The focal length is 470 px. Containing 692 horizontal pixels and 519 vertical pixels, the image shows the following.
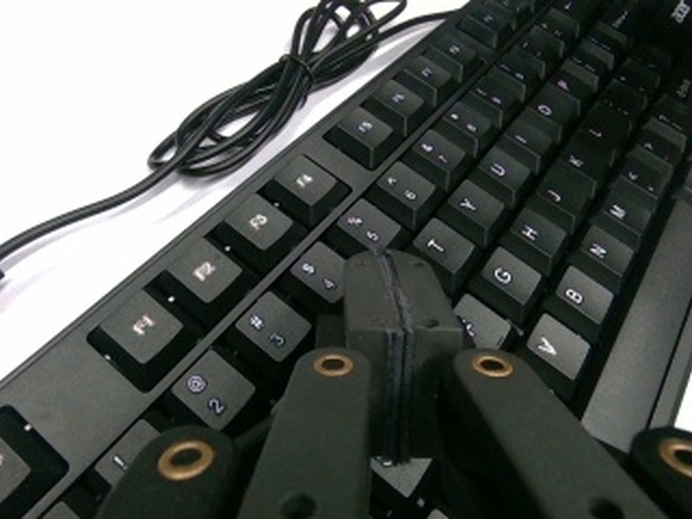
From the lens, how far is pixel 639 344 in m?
0.125

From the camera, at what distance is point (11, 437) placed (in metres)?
0.091

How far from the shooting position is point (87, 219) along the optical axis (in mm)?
140

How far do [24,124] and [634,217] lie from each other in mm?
201

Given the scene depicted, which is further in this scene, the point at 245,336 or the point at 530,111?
the point at 530,111

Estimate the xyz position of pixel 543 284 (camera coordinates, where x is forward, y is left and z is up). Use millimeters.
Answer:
(133, -56, -7)

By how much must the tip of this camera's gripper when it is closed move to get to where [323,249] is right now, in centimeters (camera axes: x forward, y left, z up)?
(0.8, 1.4, 1.0)

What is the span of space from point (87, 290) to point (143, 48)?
10.6 cm

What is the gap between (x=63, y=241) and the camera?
0.445ft

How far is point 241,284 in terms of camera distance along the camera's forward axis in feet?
0.376

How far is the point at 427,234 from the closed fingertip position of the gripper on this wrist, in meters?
0.026

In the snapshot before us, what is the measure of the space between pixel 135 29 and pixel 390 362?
7.17 inches

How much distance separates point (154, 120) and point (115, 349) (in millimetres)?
94

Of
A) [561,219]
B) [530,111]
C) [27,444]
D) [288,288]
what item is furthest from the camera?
[530,111]

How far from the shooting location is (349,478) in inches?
1.91

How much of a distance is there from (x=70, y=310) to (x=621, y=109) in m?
0.196

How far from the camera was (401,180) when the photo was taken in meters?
0.138

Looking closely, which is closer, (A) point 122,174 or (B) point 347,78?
(A) point 122,174

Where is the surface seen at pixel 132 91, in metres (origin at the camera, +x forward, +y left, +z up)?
(0.170, 0.078, 0.061)

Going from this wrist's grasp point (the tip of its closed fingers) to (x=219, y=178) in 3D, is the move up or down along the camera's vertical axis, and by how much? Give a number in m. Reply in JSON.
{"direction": "up", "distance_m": 0.034}

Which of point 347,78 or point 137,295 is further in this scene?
point 347,78

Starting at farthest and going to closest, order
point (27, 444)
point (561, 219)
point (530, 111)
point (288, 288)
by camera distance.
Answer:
point (530, 111), point (561, 219), point (288, 288), point (27, 444)

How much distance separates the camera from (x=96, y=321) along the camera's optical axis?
10.6cm

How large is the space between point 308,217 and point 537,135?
3.38 inches

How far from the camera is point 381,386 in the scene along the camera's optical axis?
0.076 meters

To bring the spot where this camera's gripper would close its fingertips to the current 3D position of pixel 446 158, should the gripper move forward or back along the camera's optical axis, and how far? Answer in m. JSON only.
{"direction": "forward", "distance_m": 0.031}

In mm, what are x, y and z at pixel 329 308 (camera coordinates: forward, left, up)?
(115, 4, -12)
